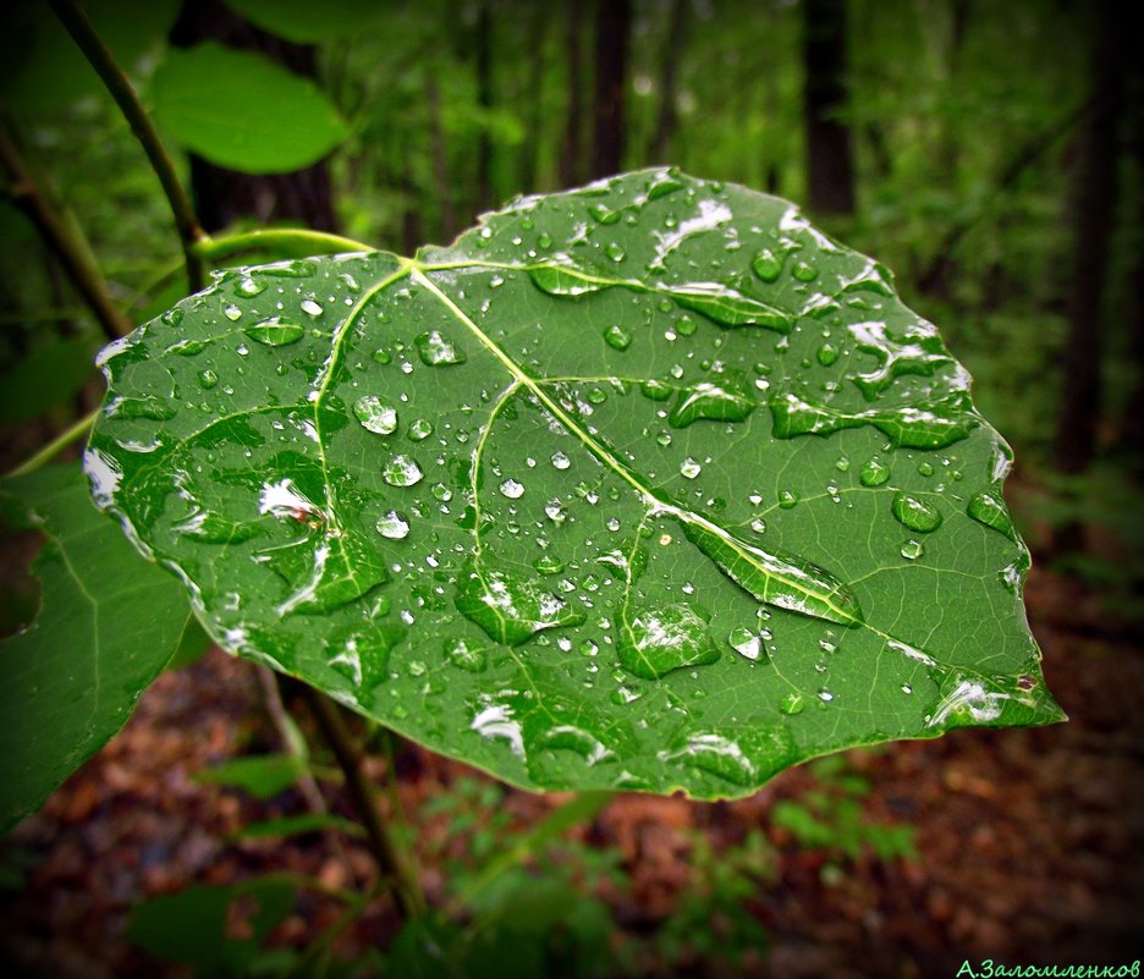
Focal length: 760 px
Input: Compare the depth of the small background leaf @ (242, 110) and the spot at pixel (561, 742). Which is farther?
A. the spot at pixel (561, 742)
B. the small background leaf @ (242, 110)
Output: B
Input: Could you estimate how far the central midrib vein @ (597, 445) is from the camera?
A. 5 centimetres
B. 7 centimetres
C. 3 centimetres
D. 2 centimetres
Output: B
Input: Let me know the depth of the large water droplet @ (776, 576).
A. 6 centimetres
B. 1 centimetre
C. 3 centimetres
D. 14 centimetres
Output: A
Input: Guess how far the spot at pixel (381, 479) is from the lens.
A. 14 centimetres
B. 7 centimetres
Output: B
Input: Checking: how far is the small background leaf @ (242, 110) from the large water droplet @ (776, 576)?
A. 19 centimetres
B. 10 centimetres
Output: B
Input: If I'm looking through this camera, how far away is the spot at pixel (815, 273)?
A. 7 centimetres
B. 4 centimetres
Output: A
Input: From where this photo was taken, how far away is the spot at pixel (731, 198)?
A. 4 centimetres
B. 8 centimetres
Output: B
